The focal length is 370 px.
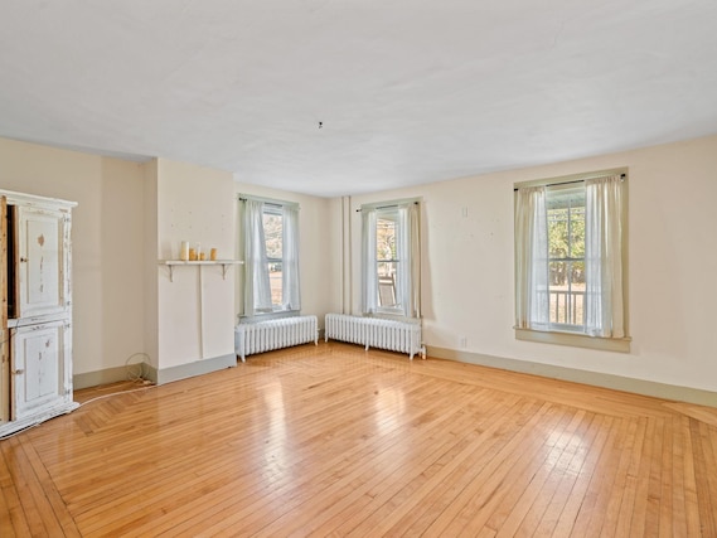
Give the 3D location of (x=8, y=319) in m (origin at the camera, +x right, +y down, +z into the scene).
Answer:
(-2.88, 0.41, 2.99)

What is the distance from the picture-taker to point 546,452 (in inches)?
110

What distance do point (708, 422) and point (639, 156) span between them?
2671 mm

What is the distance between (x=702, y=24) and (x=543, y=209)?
2815 millimetres

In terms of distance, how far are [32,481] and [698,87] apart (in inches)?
208

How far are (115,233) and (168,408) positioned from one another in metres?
2.22

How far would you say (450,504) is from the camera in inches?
85.6

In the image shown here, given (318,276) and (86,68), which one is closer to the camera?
(86,68)

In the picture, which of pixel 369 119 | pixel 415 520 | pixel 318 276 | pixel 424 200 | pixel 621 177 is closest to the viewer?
pixel 415 520

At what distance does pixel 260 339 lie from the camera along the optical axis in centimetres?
556

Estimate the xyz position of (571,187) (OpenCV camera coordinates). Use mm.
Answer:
(2544, -980, 4459)

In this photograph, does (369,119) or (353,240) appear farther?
(353,240)

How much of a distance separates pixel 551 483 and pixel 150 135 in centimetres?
437

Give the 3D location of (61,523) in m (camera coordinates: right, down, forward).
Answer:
(-1.62, 1.39, 1.99)

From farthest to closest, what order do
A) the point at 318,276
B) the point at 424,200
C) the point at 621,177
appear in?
the point at 318,276 → the point at 424,200 → the point at 621,177

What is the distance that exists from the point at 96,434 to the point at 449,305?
440 centimetres

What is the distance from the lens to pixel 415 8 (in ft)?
5.92

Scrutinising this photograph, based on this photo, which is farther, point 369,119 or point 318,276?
point 318,276

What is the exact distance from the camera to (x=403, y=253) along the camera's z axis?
5.97m

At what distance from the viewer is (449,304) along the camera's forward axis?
553cm

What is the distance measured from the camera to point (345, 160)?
4.45 metres

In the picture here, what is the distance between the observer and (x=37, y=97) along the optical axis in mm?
2724

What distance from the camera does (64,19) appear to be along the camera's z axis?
6.09 feet
